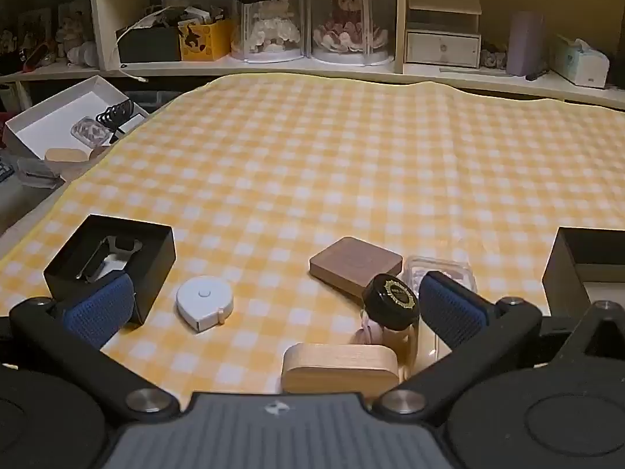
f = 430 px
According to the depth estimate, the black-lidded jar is 313 mm from the camera.
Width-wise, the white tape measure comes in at 52 mm.
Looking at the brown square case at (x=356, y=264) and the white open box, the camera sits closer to the brown square case.
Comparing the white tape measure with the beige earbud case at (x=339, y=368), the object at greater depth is the white tape measure.
